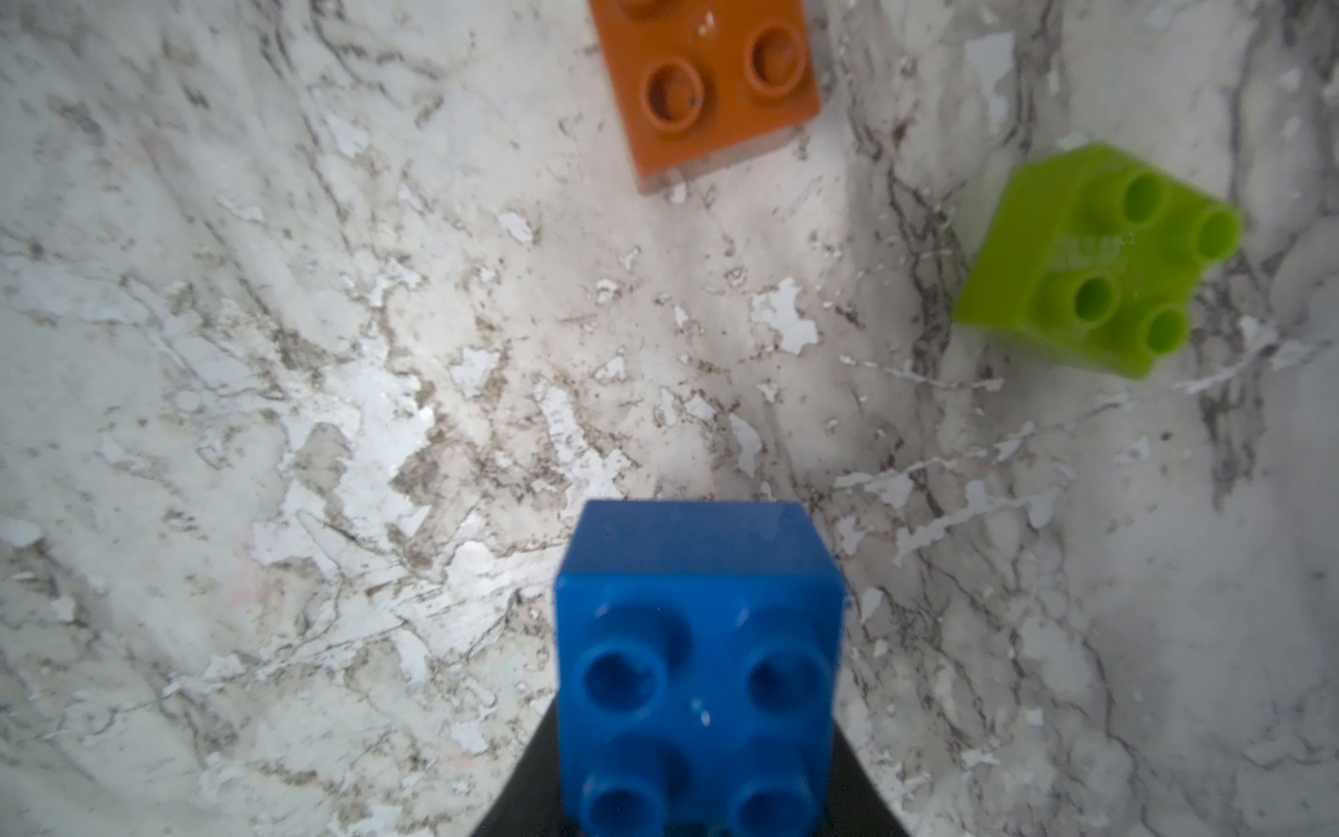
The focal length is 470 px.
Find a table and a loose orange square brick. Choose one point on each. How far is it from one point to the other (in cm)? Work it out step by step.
Table: pixel (362, 436), depth ≈ 10.3 cm
Loose orange square brick: pixel (712, 79), depth ≈ 7.3 cm
Gap in the image plane ≈ 9.1 cm
Depth gap = 10.3 - 7.3 = 3.0 cm
Straight-line distance = sqrt(gap in the image plane^2 + depth gap^2) = sqrt(9.1^2 + 3.0^2) = 9.6 cm
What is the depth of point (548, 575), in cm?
11.4
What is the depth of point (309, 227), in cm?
9.2
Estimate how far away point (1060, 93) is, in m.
0.10
